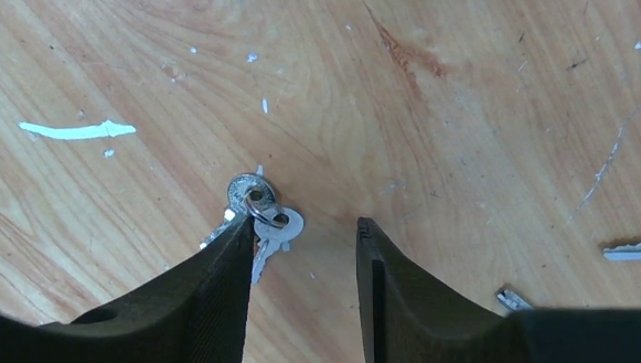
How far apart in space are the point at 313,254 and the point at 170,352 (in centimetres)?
9.1

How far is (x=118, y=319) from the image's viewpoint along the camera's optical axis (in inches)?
2.82

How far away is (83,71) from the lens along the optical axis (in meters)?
0.133

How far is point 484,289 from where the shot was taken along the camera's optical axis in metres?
0.164

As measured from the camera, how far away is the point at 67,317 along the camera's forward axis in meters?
0.169

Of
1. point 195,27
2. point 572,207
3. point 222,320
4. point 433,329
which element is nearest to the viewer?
point 433,329

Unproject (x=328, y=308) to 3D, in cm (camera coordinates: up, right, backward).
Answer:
(-4.4, 0.3, -16.7)

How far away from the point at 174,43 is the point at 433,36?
0.071 meters

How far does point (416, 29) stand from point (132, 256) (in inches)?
4.51

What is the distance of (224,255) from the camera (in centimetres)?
11.0

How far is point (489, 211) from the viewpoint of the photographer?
0.497 ft

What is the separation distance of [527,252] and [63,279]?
0.514 feet

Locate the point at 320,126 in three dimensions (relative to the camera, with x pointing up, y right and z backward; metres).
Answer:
(0.016, 0.000, -0.140)

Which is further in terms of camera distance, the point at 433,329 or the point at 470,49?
the point at 470,49

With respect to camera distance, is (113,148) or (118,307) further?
(113,148)

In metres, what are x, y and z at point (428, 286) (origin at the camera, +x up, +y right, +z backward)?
(-0.020, 0.021, -0.092)

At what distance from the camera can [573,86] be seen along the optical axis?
0.442 feet

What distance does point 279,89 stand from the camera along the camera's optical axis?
13.5 centimetres

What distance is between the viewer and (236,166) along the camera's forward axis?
14.5cm

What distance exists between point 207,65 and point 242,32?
14 mm

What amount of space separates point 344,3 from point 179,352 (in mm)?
94

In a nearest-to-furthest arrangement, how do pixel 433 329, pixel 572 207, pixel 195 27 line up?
pixel 433 329
pixel 195 27
pixel 572 207
